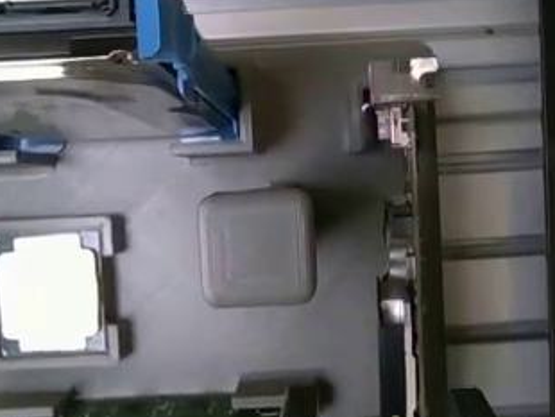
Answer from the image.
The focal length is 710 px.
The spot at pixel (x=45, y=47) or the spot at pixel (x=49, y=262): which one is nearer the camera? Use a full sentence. The nearer to the camera, of the spot at pixel (x=45, y=47) and the spot at pixel (x=49, y=262), is the spot at pixel (x=45, y=47).
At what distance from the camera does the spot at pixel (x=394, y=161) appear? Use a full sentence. Looking through the camera, the spot at pixel (x=394, y=161) is about 31.2 cm away.
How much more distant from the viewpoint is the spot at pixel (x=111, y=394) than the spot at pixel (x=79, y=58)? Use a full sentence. How much farther the spot at pixel (x=111, y=394) is than the spot at pixel (x=79, y=58) from the camera: 15.5 cm.
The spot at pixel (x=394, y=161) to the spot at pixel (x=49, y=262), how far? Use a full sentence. As the crow flies, the spot at pixel (x=394, y=161) to the spot at pixel (x=49, y=262) is 15.5 cm.
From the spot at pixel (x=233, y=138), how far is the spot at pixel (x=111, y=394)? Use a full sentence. distance from the spot at pixel (x=233, y=138) to the spot at pixel (x=111, y=394) is roughly 13.1 cm
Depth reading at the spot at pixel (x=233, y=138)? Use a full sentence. The spot at pixel (x=233, y=138) lies at roughly 28.6 cm from the camera.
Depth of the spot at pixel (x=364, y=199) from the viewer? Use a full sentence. In camera coordinates, the spot at pixel (x=364, y=199) has a depth of 31.3 cm.
